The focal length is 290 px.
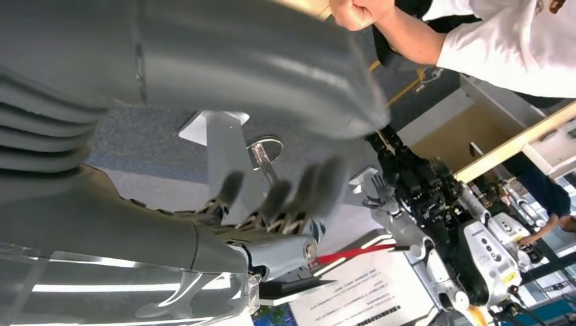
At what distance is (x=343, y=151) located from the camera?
278.4 centimetres

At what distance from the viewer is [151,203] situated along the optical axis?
209.3 cm

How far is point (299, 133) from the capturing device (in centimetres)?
220.0
